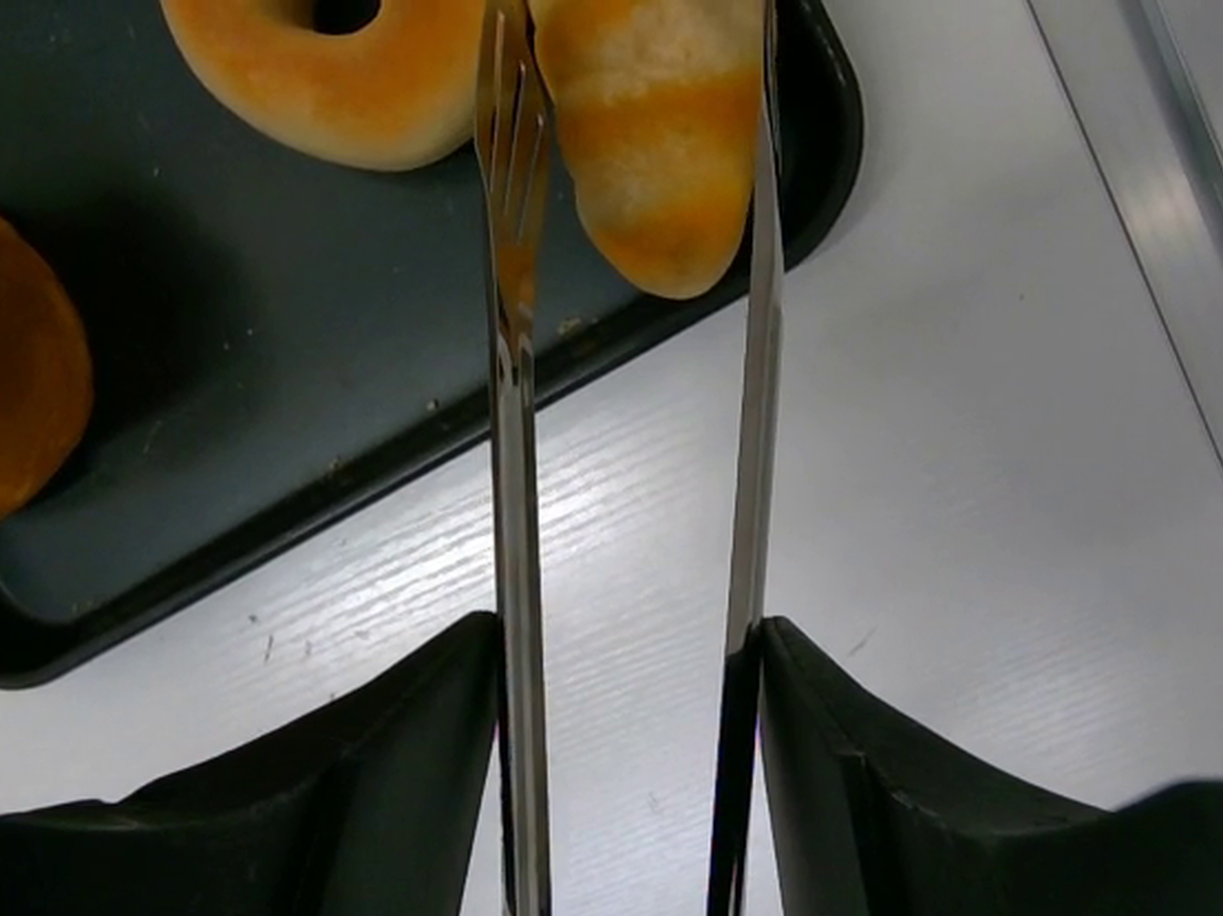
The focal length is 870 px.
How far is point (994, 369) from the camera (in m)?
0.245
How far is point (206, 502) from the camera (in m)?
0.286
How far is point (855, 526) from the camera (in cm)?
25.9
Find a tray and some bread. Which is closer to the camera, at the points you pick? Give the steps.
Tray: at (279, 303), depth ≈ 27.0 cm
Bread: at (378, 98), depth ≈ 21.9 cm
Comparison: 21.9 < 27.0
Closer: bread
